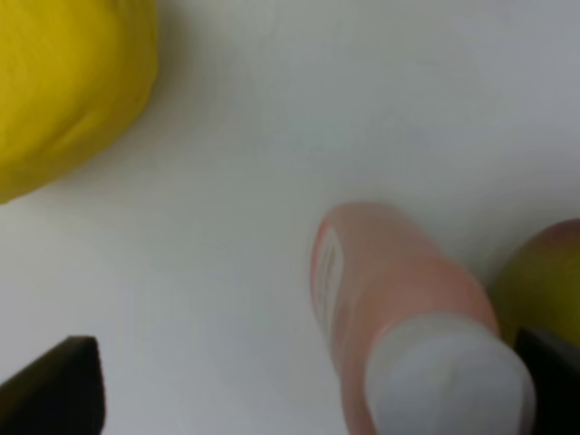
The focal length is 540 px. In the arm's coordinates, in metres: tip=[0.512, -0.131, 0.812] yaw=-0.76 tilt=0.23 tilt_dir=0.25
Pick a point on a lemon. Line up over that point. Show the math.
Lemon: pixel (63, 82)
Where the gripper would land: (274, 259)
Offset right in the picture ≈ -0.054 m
Offset up in the picture ≈ 0.061 m
Picture right, in the arm's axes = (cos(yaw), sin(yaw)) = (cos(-0.76), sin(-0.76)) = (0.725, -0.689)
Picture up, in the arm's axes = (-sin(yaw), cos(yaw)) = (0.689, 0.725)
Move = offset right × picture right + offset up × picture up = -0.054 × (0.725, -0.689) + 0.061 × (0.689, 0.725) = (0.003, 0.081) m
New position = tip + move = (0.512, -0.131) + (0.003, 0.081) = (0.515, -0.050) m
Distance to move = √(0.003² + 0.081²) = 0.081 m
Already lined up (within 0.02 m)? 0.081 ≥ 0.02, so no
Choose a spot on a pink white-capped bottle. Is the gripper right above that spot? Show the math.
Pink white-capped bottle: pixel (399, 317)
Where the gripper would land: (274, 259)
Offset right in the picture ≈ 0.017 m
Offset up in the picture ≈ 0.012 m (measured in the arm's xy plane; from this camera angle, the point appears below the landing spot)
Picture right, in the arm's axes = (cos(yaw), sin(yaw)) = (cos(-0.76), sin(-0.76)) = (0.725, -0.689)
Picture up, in the arm's axes = (-sin(yaw), cos(yaw)) = (0.689, 0.725)
Move = offset right × picture right + offset up × picture up = 0.017 × (0.725, -0.689) + 0.012 × (0.689, 0.725) = (0.021, -0.003) m
New position = tip + move = (0.512, -0.131) + (0.021, -0.003) = (0.533, -0.134) m
Distance to move = √(0.021² + (-0.003)²) = 0.021 m
Lined up (within 0.02 m)? 0.021 ≥ 0.02, so no
